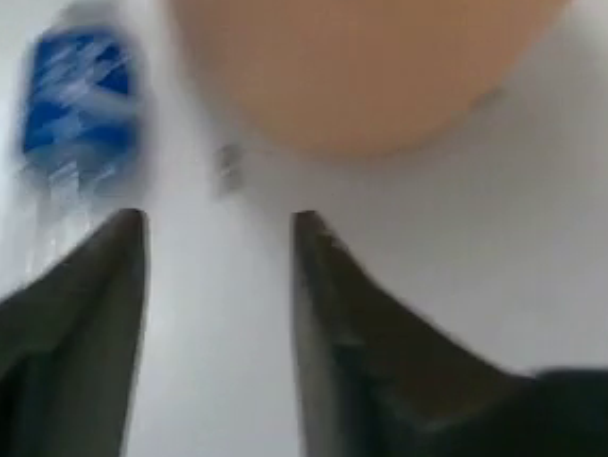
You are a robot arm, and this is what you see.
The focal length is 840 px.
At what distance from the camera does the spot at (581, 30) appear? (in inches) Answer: 20 inches
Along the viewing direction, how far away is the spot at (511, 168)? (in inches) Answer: 19 inches
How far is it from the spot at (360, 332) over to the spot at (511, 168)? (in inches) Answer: 16 inches
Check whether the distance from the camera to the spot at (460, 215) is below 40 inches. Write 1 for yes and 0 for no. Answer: 1
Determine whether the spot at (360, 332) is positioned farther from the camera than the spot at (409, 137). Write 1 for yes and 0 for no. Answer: 0
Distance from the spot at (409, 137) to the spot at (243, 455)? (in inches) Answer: 7 inches
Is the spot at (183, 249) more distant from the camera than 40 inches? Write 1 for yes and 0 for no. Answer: 0
